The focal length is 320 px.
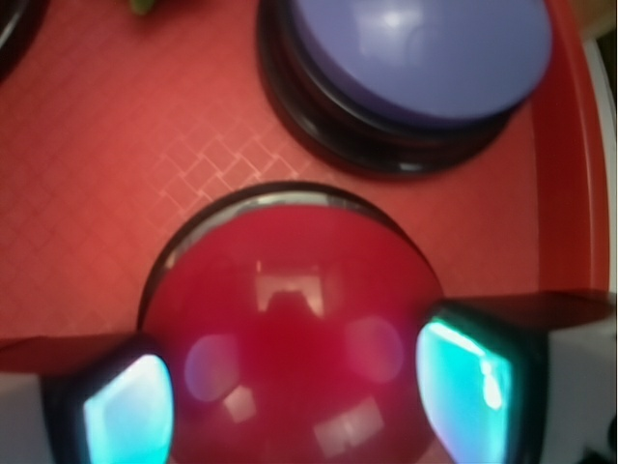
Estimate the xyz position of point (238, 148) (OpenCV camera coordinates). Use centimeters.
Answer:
(-1.8, -2.8, 10.2)

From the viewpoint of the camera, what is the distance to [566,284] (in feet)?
0.33

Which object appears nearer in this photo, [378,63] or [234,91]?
[378,63]

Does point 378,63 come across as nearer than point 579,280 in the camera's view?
Yes

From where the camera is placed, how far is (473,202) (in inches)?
4.34

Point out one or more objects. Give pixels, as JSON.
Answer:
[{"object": "dome", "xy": [291, 309]}]

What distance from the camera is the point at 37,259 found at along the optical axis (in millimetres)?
93

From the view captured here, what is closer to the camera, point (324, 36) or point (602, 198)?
point (324, 36)

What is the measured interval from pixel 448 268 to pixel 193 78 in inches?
4.17

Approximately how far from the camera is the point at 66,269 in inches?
3.71

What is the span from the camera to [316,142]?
95mm

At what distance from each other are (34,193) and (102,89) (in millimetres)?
39

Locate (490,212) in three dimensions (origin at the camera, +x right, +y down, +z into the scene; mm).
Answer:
(70, -9, 111)

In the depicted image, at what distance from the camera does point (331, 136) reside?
93 millimetres

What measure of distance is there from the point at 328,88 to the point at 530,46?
0.06 meters

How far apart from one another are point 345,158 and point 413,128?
2.1 centimetres

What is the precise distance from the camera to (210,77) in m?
0.10

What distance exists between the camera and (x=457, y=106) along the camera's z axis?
0.07 m
